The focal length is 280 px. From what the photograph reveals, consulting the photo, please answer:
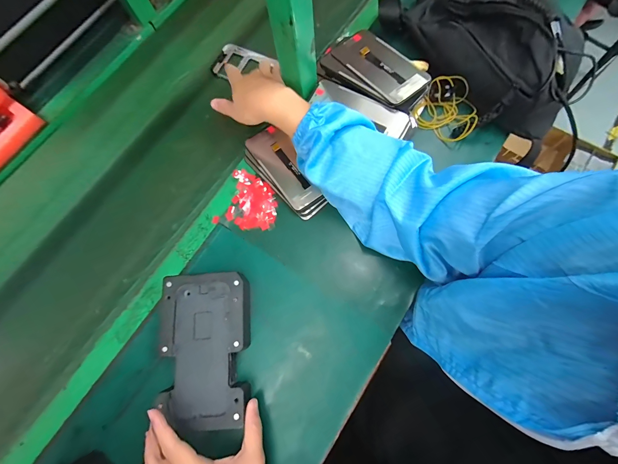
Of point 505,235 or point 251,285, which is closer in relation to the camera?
point 505,235

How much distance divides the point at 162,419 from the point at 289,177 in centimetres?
37.3

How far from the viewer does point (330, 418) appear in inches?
14.45

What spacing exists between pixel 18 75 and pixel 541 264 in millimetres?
844

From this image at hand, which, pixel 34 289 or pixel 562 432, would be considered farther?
pixel 34 289

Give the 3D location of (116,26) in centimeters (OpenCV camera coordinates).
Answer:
(-38.9, -41.5, 57.3)

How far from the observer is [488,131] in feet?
1.491

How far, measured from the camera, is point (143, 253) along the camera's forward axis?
46.1 centimetres

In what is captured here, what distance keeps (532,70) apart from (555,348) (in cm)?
38.0

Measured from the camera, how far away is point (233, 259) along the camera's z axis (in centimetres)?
42.4

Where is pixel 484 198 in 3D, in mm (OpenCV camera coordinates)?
(171, -32, 276)

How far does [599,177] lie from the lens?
20.1cm

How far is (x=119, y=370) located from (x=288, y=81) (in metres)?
0.486

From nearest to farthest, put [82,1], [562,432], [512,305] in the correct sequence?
[562,432] → [512,305] → [82,1]

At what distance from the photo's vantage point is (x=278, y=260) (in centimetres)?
43.1

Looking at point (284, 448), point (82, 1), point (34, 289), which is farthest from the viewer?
point (82, 1)

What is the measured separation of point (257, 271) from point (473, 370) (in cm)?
28.9

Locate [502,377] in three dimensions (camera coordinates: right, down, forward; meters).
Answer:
(0.154, 0.116, 0.226)

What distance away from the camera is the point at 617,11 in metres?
0.575

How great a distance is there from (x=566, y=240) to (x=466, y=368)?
0.484 feet

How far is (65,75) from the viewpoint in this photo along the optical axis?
0.559m

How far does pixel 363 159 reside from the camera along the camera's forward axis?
363mm
